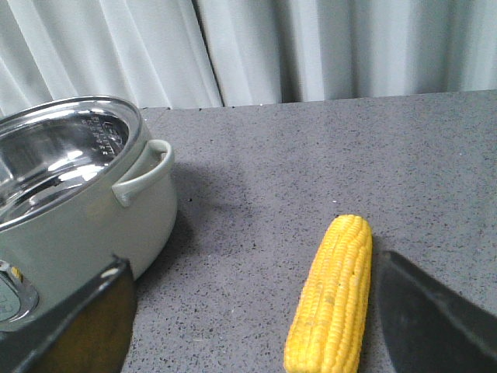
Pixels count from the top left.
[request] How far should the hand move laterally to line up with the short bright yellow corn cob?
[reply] 5.3 cm right
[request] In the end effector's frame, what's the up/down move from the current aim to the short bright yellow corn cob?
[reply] 11.9 cm down
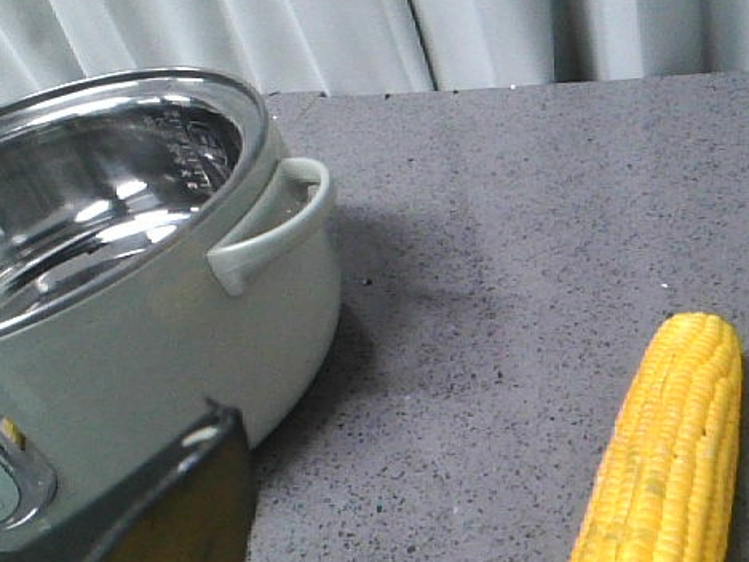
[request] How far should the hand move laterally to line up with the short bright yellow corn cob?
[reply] 5.3 cm right
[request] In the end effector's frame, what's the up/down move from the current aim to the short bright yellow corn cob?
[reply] 11.9 cm down
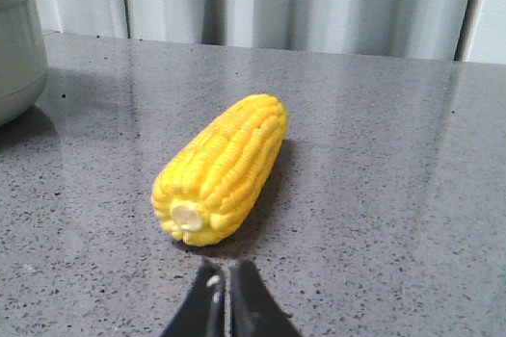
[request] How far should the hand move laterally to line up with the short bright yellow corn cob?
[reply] 0.7 cm left
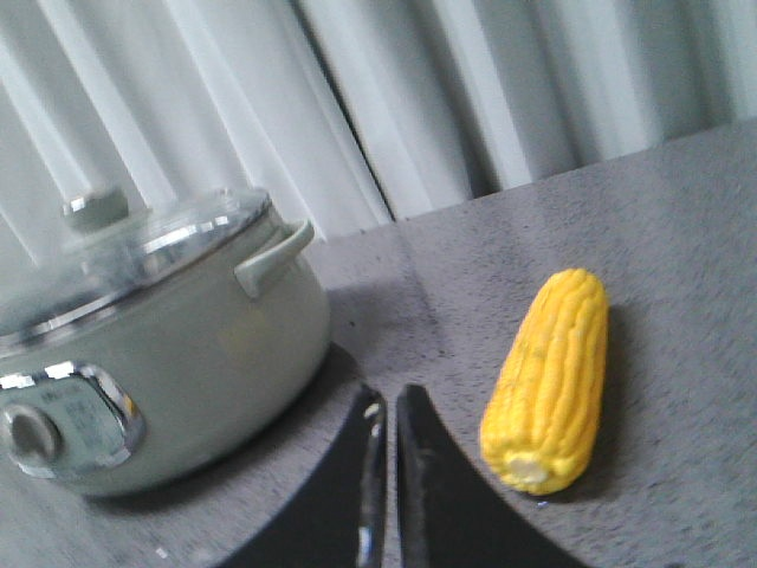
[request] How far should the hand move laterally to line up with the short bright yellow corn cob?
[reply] 7.0 cm right
